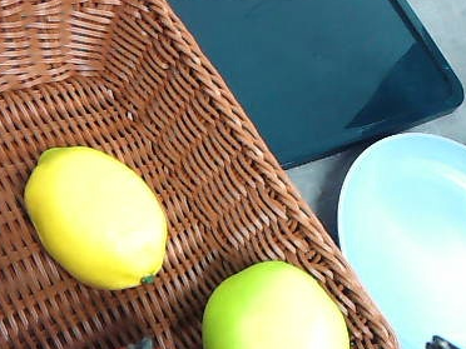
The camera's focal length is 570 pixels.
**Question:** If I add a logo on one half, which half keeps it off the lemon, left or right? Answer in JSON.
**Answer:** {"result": "right"}

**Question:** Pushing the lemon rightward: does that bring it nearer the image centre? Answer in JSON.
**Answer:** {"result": "yes"}

